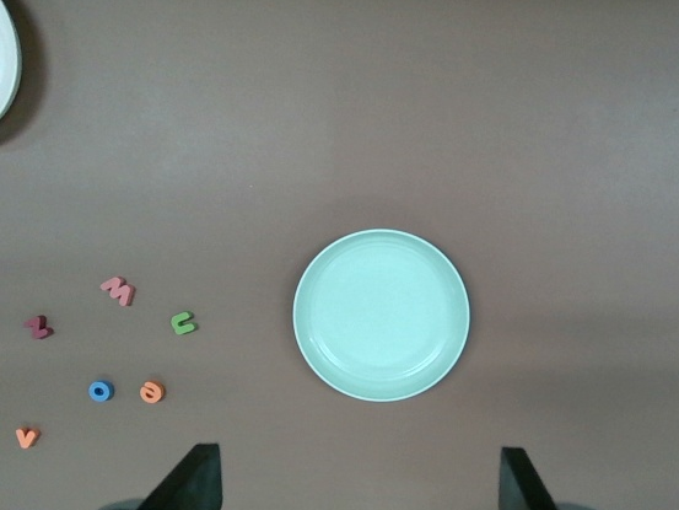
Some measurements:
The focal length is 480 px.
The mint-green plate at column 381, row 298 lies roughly 392 millimetres from the fingertips.
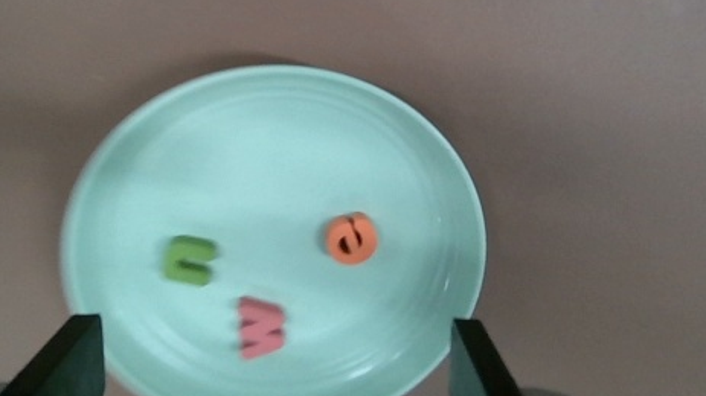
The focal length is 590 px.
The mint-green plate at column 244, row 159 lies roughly 130 millimetres from the fingertips.
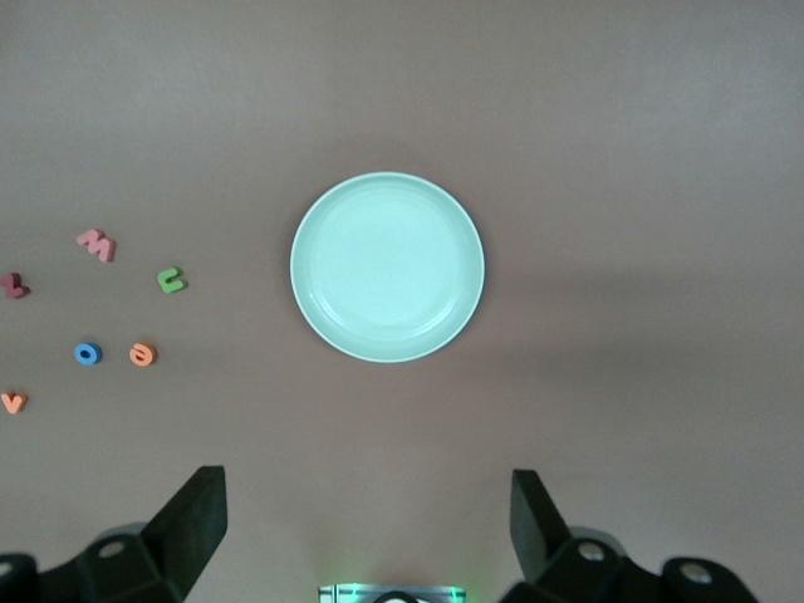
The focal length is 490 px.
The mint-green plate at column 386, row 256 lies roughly 369 millimetres from the fingertips.
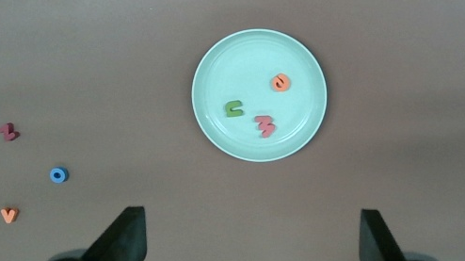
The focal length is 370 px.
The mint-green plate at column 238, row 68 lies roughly 400 millimetres from the fingertips.
